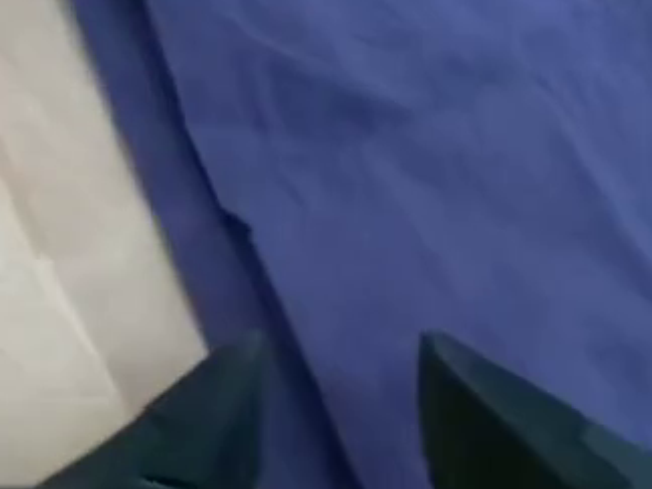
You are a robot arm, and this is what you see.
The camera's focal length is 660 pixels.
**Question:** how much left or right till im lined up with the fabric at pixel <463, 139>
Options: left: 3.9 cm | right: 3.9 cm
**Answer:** right: 3.9 cm

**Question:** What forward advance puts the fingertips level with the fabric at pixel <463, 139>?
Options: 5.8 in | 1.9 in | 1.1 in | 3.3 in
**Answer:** 3.3 in

